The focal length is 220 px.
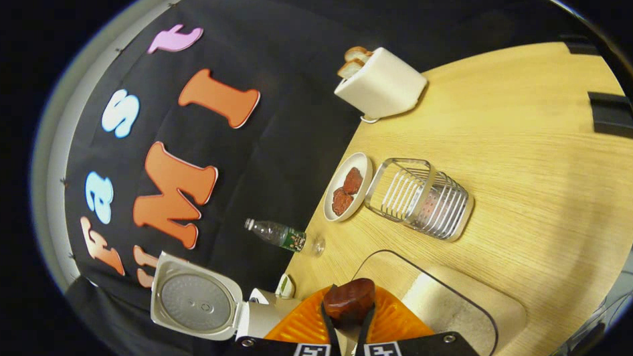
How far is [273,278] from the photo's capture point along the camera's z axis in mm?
788

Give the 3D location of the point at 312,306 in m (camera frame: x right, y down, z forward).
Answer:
(-0.005, 0.085, 0.105)

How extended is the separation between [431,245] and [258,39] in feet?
2.674

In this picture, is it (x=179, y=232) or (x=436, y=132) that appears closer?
(x=436, y=132)

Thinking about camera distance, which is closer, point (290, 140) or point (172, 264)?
point (172, 264)

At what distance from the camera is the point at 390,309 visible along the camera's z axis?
0.093 m

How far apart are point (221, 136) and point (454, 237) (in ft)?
2.316

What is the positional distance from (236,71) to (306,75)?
24.5cm

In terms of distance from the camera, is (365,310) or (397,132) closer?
(365,310)

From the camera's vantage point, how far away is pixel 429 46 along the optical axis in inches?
22.17

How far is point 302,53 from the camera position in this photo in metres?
0.616

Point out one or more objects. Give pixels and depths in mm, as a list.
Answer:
- wooden spoon (350, 298): 97 mm

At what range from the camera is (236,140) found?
673 millimetres

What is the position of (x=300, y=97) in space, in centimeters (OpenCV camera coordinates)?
(-6.0, -31.0, 68.1)

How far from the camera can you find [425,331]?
2.60 inches

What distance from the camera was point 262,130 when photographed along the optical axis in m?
0.687

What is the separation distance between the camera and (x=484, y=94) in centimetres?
26.3

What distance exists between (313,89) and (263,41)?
0.279 metres
